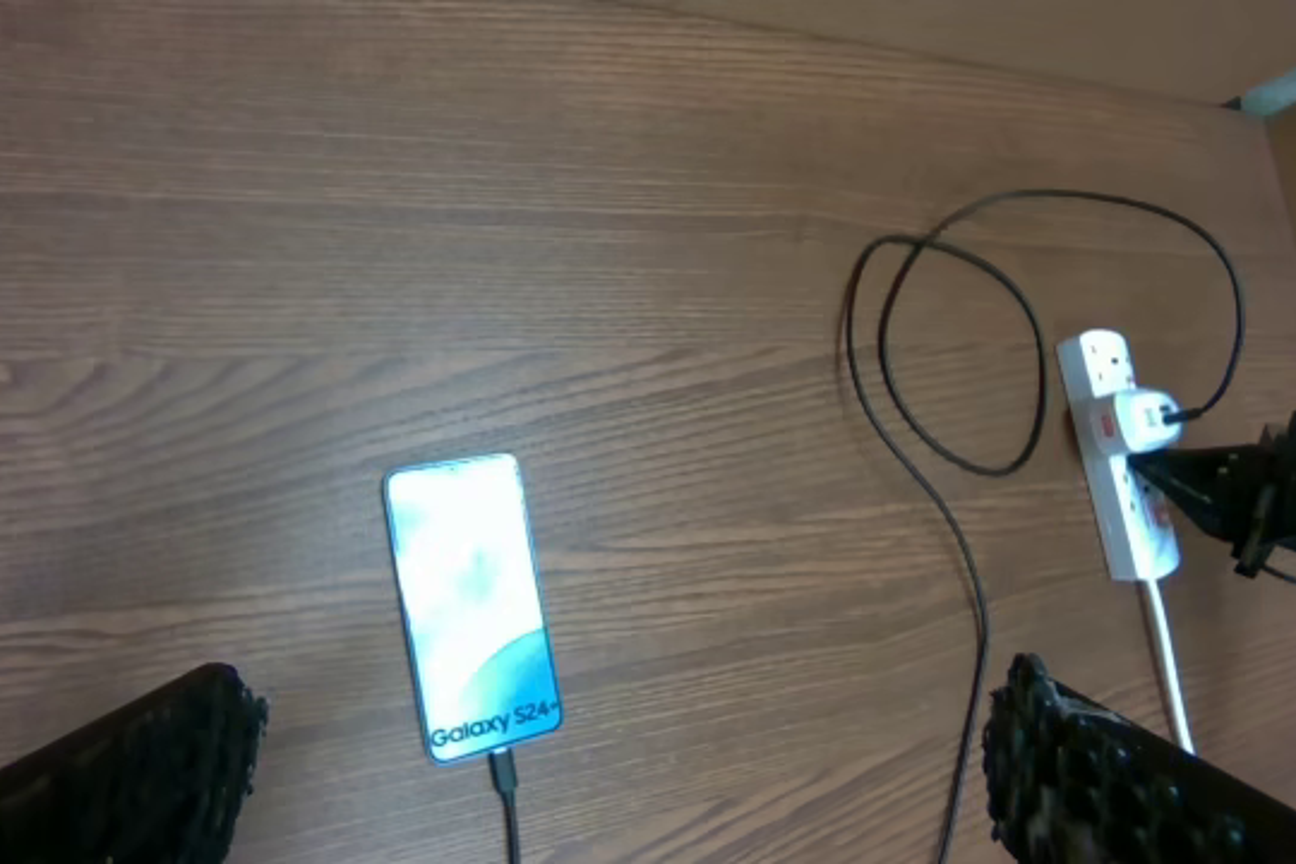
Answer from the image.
how long is the phone at (464, 550) actually, not in the image
Measure in metres. Use a full sentence.

The true length of the phone at (464, 550), not its pixel size, is 0.157 metres.

What's the phone at (464, 550)'s width? Measure in metres. Use a full sentence.

A gripper closing on the phone at (464, 550) needs an opening of about 0.074 metres.

